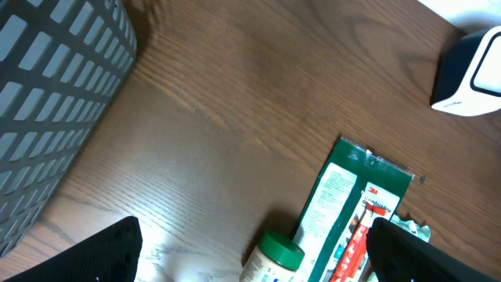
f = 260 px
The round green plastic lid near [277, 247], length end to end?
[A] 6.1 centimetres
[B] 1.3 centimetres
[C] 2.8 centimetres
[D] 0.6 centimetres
A

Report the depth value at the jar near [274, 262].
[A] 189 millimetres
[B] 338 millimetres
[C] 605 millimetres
B

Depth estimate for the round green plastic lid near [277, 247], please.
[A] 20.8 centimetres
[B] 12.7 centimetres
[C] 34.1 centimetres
C

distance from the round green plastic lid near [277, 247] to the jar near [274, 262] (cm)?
2.1 centimetres

